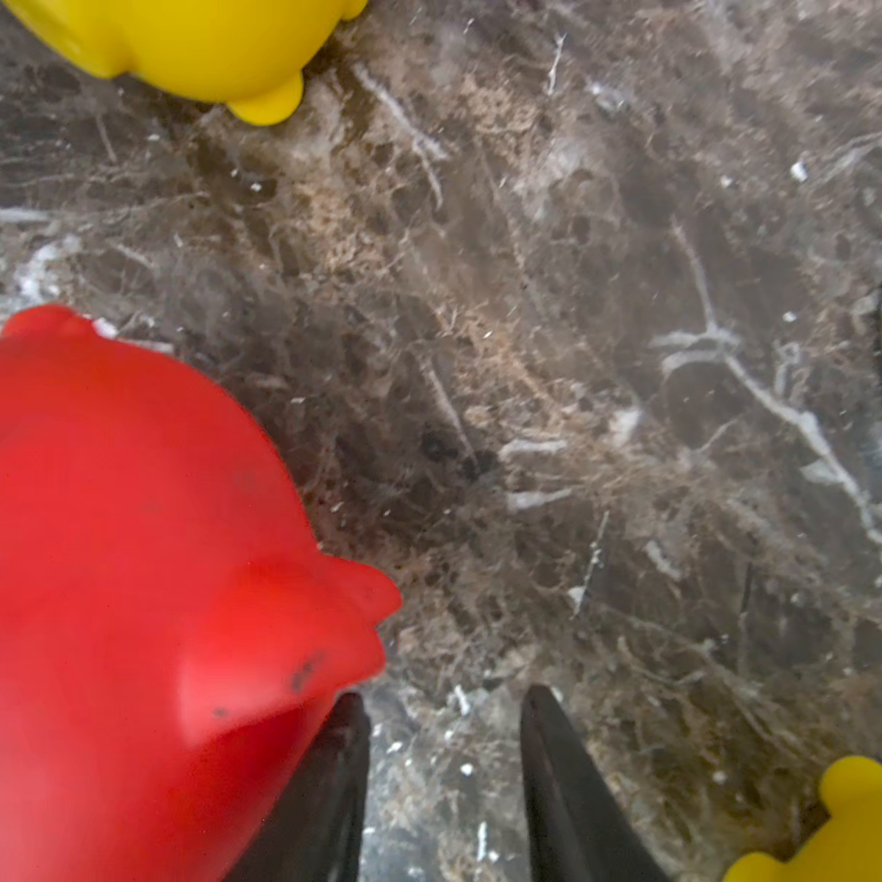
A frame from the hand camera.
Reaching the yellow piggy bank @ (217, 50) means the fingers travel 2.5in to the left, 4.6in up and 3.9in forward.
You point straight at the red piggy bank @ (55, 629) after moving 2.1in to the left and 1.5in up.
